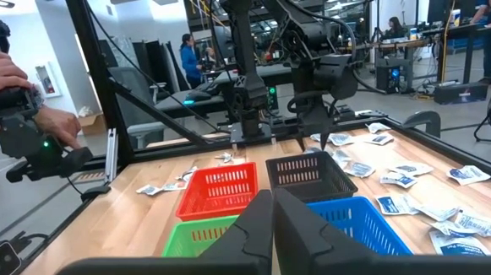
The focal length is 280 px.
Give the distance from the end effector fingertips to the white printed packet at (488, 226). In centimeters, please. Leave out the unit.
36.6
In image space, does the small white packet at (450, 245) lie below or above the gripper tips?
below
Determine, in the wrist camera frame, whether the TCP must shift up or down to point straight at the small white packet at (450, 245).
down
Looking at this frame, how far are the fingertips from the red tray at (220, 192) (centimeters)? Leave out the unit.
40.3
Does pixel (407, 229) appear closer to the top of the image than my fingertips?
no
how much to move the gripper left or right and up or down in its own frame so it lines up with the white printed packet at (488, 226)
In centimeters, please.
28.1 right, 14.5 down
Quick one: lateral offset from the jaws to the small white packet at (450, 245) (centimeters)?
22.0 right
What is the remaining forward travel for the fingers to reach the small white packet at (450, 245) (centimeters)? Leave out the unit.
16.0
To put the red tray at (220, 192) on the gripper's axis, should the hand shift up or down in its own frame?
down
